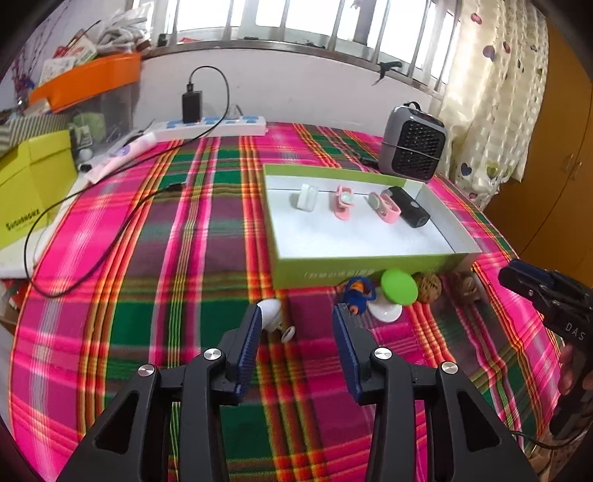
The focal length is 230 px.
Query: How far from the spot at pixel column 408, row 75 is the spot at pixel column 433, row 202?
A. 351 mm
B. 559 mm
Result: B
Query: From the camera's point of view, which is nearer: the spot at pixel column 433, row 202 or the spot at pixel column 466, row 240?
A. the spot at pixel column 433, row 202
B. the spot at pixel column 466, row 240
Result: B
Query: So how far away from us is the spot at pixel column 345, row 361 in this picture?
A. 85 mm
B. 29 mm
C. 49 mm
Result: A
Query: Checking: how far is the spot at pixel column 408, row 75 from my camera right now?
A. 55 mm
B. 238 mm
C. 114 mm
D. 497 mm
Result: D
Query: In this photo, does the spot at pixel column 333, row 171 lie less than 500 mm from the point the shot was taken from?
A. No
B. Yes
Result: B
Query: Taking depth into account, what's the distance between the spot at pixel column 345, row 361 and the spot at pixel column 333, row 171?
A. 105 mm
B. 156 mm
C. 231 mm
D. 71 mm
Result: C
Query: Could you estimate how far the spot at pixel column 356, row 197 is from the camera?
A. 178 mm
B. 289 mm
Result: B
